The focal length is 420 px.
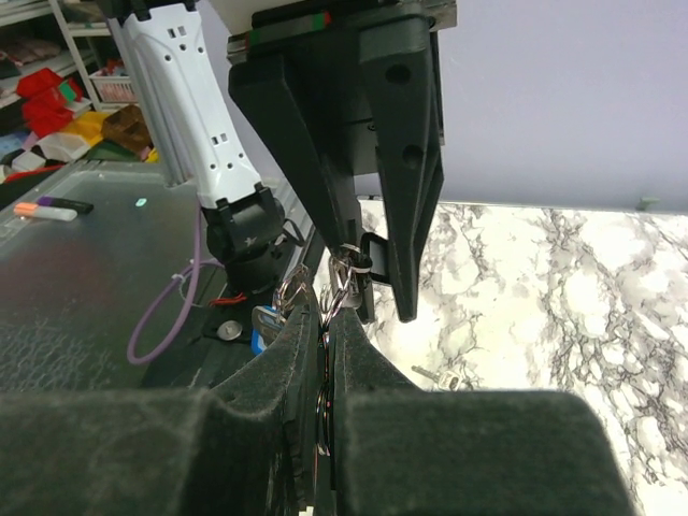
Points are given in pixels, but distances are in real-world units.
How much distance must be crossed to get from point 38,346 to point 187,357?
199 mm

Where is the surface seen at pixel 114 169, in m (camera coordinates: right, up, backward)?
(-0.487, 0.192, -0.874)

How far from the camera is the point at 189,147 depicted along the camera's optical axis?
1.440 ft

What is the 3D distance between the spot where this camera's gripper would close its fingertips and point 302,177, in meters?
0.056

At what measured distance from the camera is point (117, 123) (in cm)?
212.5

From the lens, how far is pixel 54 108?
6.821 feet

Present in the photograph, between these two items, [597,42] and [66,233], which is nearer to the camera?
[597,42]

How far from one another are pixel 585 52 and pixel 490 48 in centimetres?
12.9

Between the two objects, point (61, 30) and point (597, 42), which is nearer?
point (597, 42)

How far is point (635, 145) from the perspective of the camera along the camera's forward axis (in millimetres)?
650

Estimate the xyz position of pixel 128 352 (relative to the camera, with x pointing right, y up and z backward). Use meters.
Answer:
(-0.242, -0.101, -0.462)

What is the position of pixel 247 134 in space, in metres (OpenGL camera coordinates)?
(-0.179, 0.227, -0.757)

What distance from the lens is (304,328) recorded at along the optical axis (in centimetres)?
11.6

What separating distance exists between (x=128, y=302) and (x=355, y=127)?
502 mm

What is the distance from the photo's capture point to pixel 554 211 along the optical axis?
672mm

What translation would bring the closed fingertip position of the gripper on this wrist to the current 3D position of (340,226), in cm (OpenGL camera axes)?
(0.3, 3.4, -2.8)

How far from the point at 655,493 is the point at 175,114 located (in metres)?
0.558

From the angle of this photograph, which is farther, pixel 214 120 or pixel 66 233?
pixel 66 233

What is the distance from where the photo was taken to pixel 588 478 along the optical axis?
1.12 inches

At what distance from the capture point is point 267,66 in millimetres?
137

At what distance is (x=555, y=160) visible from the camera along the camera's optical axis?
0.687m

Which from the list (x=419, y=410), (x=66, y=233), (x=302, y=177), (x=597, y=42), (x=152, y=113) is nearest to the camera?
(x=419, y=410)

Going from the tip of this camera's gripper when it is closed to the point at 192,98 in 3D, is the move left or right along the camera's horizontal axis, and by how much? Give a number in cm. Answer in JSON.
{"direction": "left", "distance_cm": 14.8}

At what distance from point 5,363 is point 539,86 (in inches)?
31.52

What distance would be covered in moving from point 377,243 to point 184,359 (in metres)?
0.378

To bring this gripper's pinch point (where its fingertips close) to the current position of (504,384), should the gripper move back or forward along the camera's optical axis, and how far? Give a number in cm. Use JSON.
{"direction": "forward", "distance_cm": 29.2}

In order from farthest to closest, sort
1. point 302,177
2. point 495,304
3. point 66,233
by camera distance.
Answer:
1. point 66,233
2. point 495,304
3. point 302,177
